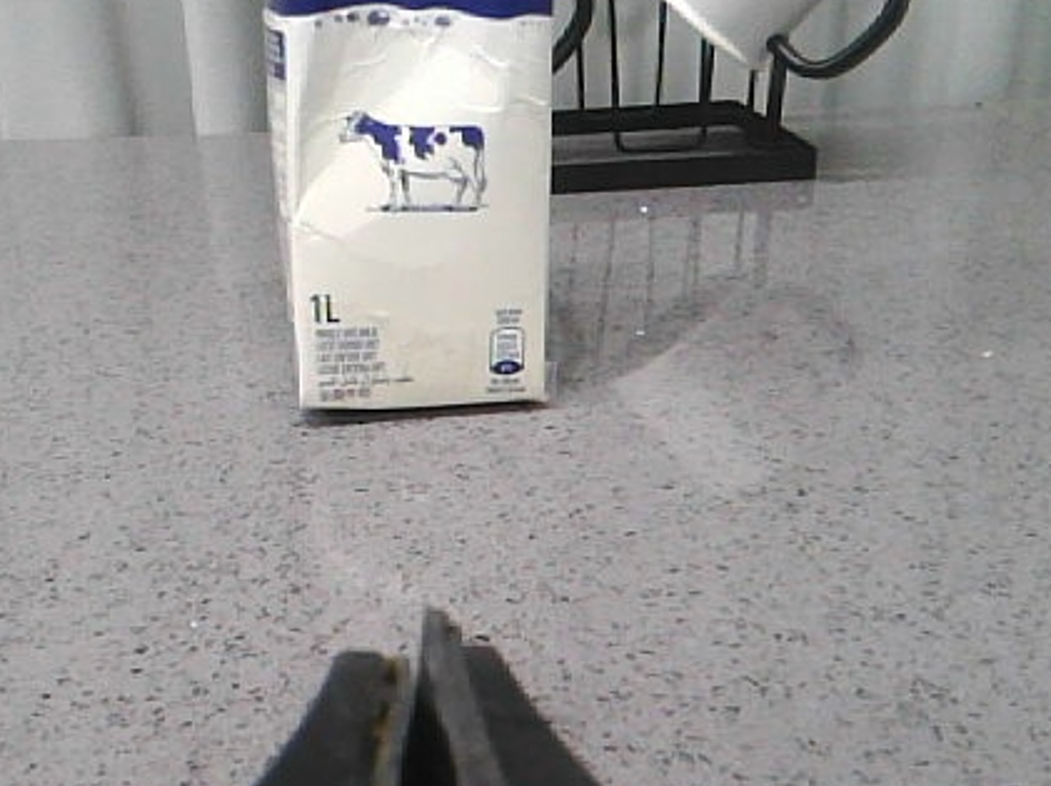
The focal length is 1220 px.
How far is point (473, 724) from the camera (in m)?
0.100
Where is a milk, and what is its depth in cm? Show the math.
Pixel: (405, 8)
Opposite edges: (275, 155), (547, 155)
Size in the image = 547 - 275 = 272 px
Physical size ≈ 7.3 cm
Distance = focal length × physical size / size in the image = 1220 × 7.3 / 272 = 32.7 cm
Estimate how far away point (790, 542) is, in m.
0.289
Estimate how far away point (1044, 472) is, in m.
0.315
